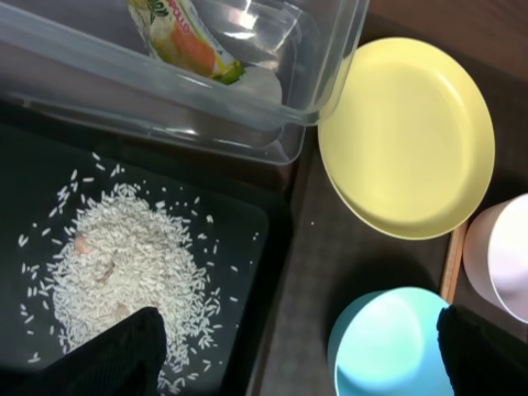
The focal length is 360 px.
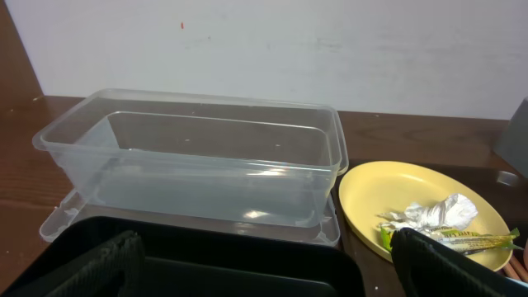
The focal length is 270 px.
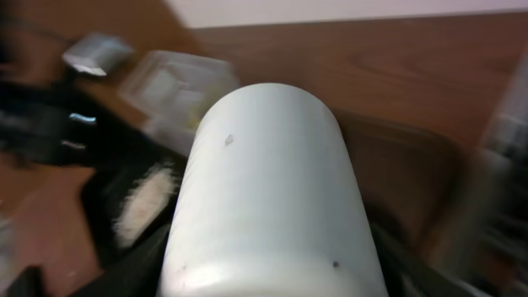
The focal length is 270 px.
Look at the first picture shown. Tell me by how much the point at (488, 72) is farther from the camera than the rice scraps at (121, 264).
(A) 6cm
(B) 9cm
(B) 9cm
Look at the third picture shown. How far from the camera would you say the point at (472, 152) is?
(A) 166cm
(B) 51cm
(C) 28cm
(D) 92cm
(C) 28cm
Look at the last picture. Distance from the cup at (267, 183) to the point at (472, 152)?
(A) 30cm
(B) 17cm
(A) 30cm
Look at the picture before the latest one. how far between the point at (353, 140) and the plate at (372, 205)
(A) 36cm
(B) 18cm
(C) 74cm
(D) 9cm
(B) 18cm
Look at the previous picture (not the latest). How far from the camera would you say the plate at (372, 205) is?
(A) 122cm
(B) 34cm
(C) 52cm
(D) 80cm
(B) 34cm
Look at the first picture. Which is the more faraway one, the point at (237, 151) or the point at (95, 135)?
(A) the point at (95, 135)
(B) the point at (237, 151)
(B) the point at (237, 151)
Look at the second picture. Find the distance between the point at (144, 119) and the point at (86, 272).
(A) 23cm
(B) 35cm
(B) 35cm
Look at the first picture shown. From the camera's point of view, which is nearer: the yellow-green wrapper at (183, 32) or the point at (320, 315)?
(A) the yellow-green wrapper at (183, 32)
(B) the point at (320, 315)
(A) the yellow-green wrapper at (183, 32)
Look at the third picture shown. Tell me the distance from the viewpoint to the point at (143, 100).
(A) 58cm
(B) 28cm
(A) 58cm
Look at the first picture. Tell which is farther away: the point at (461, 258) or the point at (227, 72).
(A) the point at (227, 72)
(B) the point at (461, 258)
(B) the point at (461, 258)
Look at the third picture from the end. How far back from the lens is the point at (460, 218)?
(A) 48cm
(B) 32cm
(B) 32cm
